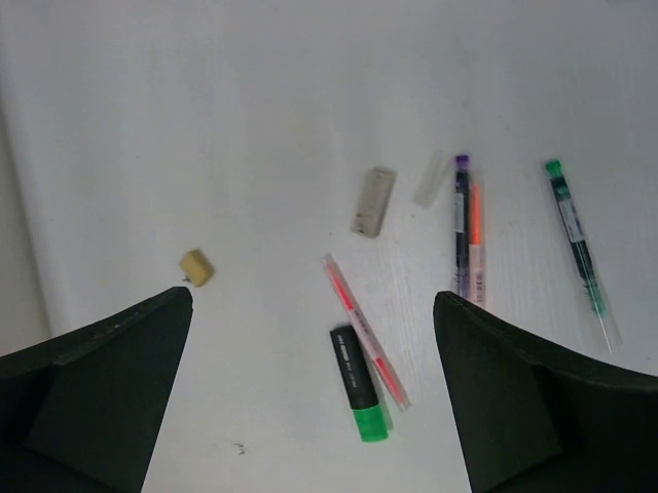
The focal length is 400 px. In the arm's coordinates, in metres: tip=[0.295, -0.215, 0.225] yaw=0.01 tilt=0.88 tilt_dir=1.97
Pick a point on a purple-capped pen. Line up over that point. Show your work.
Purple-capped pen: at (460, 159)
Going straight down, the gripper lands at: (418, 254)
Error right in the image ≈ 0.031 m
Error up in the image ≈ 0.074 m
Image right, in the arm's axes = (cos(yaw), sin(yaw)) = (cos(0.01), sin(0.01)) = (1.000, 0.010)
Image up, in the arm's axes = (-sin(yaw), cos(yaw)) = (-0.010, 1.000)
Move = error right · image right + error up · image up = 0.031 · (1.000, 0.010) + 0.074 · (-0.010, 1.000) = (0.030, 0.074) m
Goal = tip + move = (0.295, -0.215) + (0.030, 0.074) = (0.325, -0.141) m
Length of the move = √(0.030² + 0.074²) = 0.080 m
Lined up before moving (within 0.02 m)? 0.080 ≥ 0.02, so no
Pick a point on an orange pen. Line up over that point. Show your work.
Orange pen: at (476, 257)
Going straight down, the gripper lands at: (418, 254)
Error right in the image ≈ 0.045 m
Error up in the image ≈ 0.001 m
Image right, in the arm's axes = (cos(yaw), sin(yaw)) = (cos(0.01), sin(0.01)) = (1.000, 0.010)
Image up, in the arm's axes = (-sin(yaw), cos(yaw)) = (-0.010, 1.000)
Move = error right · image right + error up · image up = 0.045 · (1.000, 0.010) + 0.001 · (-0.010, 1.000) = (0.045, 0.001) m
Goal = tip + move = (0.295, -0.215) + (0.045, 0.001) = (0.340, -0.214) m
Length of the move = √(0.045² + 0.001²) = 0.045 m
Lined up before moving (within 0.02 m)? 0.045 ≥ 0.02, so no
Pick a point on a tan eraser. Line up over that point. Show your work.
Tan eraser: at (195, 264)
Going straight down, the gripper lands at: (418, 254)
Error right in the image ≈ -0.221 m
Error up in the image ≈ -0.020 m
Image right, in the arm's axes = (cos(yaw), sin(yaw)) = (cos(0.01), sin(0.01)) = (1.000, 0.010)
Image up, in the arm's axes = (-sin(yaw), cos(yaw)) = (-0.010, 1.000)
Move = error right · image right + error up · image up = -0.221 · (1.000, 0.010) + (-0.020) · (-0.010, 1.000) = (-0.221, -0.022) m
Goal = tip + move = (0.295, -0.215) + (-0.221, -0.022) = (0.074, -0.237) m
Length of the move = √((-0.221)² + (-0.022)²) = 0.222 m
Lined up before moving (within 0.02 m)? 0.222 ≥ 0.02, so no
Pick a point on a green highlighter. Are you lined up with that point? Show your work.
Green highlighter: at (362, 394)
Going straight down, the gripper lands at: (418, 254)
Error right in the image ≈ -0.044 m
Error up in the image ≈ -0.126 m
Image right, in the arm's axes = (cos(yaw), sin(yaw)) = (cos(0.01), sin(0.01)) = (1.000, 0.010)
Image up, in the arm's axes = (-sin(yaw), cos(yaw)) = (-0.010, 1.000)
Move = error right · image right + error up · image up = -0.044 · (1.000, 0.010) + (-0.126) · (-0.010, 1.000) = (-0.043, -0.126) m
Goal = tip + move = (0.295, -0.215) + (-0.043, -0.126) = (0.252, -0.341) m
Length of the move = √((-0.043)² + (-0.126)²) = 0.133 m
Lined up (within 0.02 m)? 0.133 ≥ 0.02, so no
